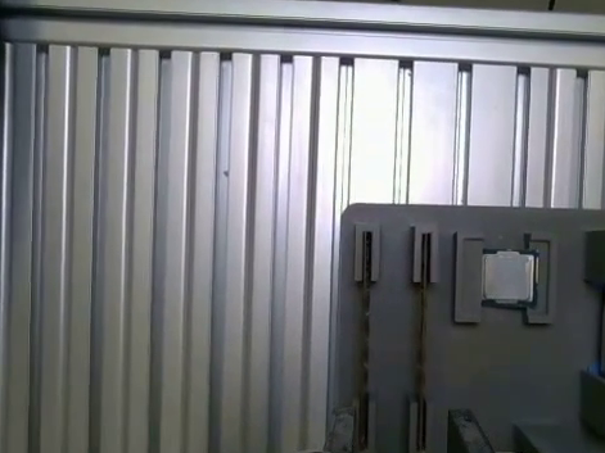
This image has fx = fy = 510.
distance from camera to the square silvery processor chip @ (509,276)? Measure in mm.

322 millimeters

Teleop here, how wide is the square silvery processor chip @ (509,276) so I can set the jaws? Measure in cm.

3.3 centimeters

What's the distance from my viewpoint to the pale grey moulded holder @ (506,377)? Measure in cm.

33.2 centimeters

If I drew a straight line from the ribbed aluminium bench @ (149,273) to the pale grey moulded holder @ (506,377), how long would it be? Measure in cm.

24.4 centimeters

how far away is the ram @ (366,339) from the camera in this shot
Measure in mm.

328 millimeters

